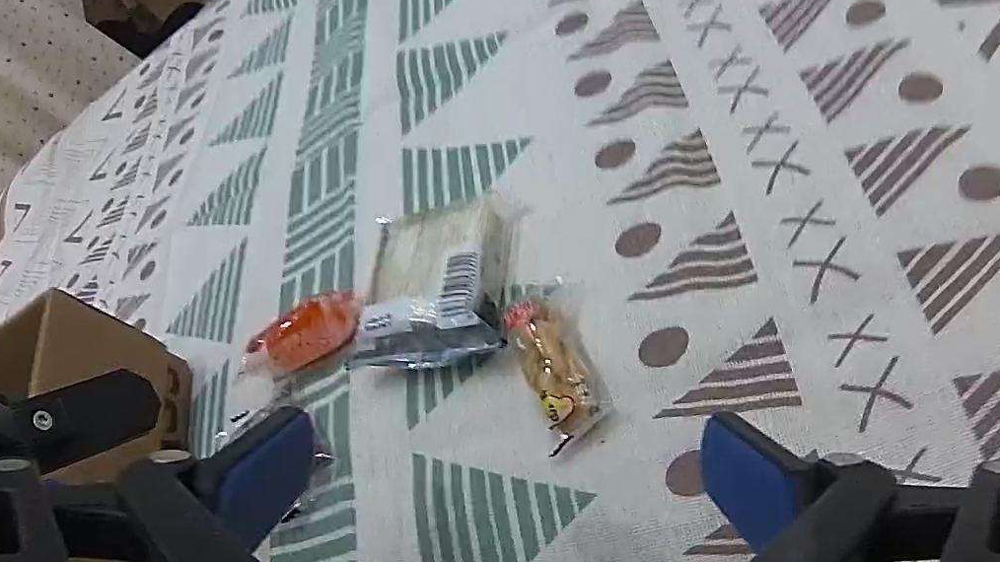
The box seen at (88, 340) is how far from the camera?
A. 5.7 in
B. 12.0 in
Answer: B. 12.0 in
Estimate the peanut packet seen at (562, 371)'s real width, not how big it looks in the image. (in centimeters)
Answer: 2.1 cm.
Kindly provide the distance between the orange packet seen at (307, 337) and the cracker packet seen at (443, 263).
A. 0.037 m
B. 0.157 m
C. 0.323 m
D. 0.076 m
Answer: D. 0.076 m
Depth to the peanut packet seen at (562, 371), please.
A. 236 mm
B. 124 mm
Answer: A. 236 mm
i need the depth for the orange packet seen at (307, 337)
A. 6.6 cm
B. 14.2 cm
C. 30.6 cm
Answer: C. 30.6 cm
